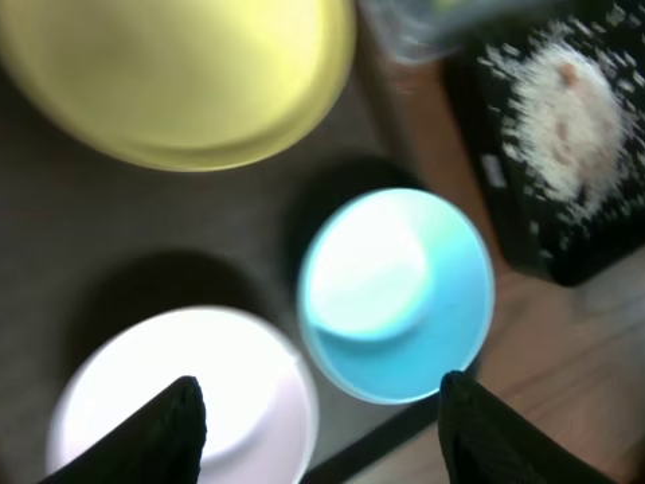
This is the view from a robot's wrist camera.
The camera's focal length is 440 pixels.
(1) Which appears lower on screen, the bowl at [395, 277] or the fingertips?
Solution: The fingertips are lower in the camera image.
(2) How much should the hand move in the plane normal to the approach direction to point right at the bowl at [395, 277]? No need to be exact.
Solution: Shift 5 centimeters to the right and 7 centimeters down.
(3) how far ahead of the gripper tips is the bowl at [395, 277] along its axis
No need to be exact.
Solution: Approx. 17 centimeters.
